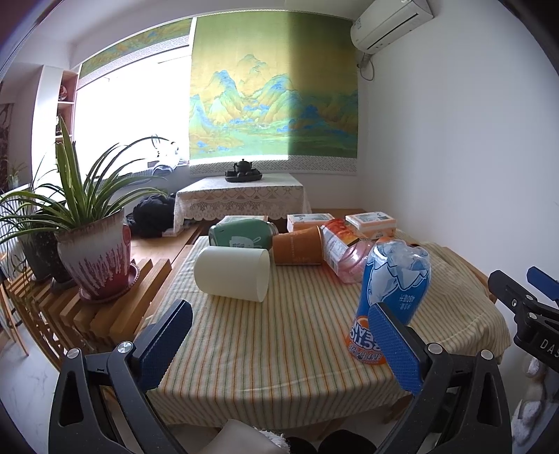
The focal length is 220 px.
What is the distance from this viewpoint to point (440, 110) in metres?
0.756

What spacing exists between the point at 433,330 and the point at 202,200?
1132 mm

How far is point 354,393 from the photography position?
164 mm

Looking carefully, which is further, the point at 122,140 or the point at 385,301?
the point at 122,140

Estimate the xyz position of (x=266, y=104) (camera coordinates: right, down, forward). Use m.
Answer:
(-0.109, -1.076, 1.502)

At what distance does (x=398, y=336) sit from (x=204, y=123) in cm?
187.7

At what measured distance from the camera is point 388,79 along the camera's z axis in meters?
1.132

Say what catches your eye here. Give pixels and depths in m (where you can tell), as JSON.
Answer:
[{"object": "cream cup", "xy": [232, 272], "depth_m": 0.263}, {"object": "green cup", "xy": [241, 237], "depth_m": 0.360}, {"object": "teapot", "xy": [243, 168], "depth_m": 1.300}, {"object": "orange paper cup", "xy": [298, 244], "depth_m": 0.360}, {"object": "striped tablecloth", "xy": [266, 342], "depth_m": 0.223}, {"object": "potted plant", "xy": [93, 244]}]

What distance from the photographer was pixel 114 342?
23.2cm

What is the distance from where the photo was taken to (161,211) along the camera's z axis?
1224 millimetres

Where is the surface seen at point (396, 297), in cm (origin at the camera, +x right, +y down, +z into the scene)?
(9.4, 4.9, 15.2)

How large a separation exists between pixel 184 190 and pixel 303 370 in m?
1.125

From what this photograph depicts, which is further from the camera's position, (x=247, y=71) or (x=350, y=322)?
(x=247, y=71)

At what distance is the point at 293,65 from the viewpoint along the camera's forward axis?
1.364 m

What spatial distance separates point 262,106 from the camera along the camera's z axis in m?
1.506

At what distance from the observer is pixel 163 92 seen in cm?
140.9

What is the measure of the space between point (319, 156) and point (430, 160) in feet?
3.152

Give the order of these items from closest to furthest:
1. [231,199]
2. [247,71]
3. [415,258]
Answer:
1. [415,258]
2. [231,199]
3. [247,71]
